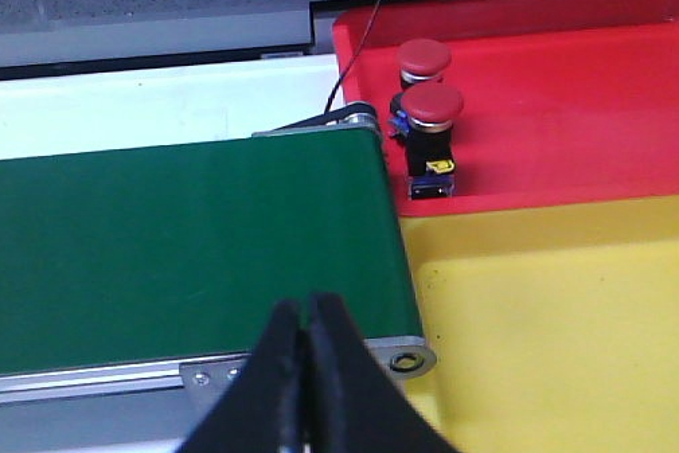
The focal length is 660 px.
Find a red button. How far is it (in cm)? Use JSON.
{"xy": [424, 57], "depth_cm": 44.4}
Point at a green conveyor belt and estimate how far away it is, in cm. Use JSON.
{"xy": [137, 254], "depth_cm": 34.3}
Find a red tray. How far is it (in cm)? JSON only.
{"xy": [597, 89], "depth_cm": 52.8}
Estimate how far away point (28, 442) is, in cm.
34.5
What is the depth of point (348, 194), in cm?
36.5
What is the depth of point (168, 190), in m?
0.377
